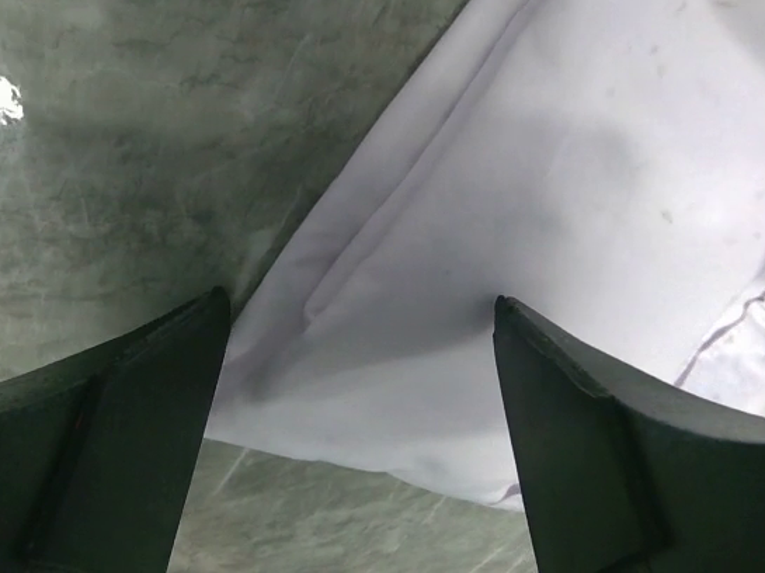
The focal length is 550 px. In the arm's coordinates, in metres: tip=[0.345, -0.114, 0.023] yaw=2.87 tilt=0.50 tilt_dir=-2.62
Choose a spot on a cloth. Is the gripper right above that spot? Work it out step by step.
Cloth: pixel (604, 152)
Where the gripper would land: (358, 304)
Gap right in the picture ≈ 0.070 m
Gap up in the picture ≈ 0.036 m
Picture right, in the arm's axes = (cos(yaw), sin(yaw)) = (cos(2.87), sin(2.87)) = (-0.963, 0.268)
Picture up, in the arm's axes = (-sin(yaw), cos(yaw)) = (-0.268, -0.963)
Move = gap right * picture right + gap up * picture up = 0.070 * (-0.963, 0.268) + 0.036 * (-0.268, -0.963) = (-0.077, -0.016) m
New position = tip + move = (0.345, -0.114) + (-0.077, -0.016) = (0.268, -0.130) m
Length of the move = sqrt((-0.077)^2 + (-0.016)^2) = 0.079 m
Lined up (within 0.02 m)? 0.079 >= 0.02, so no
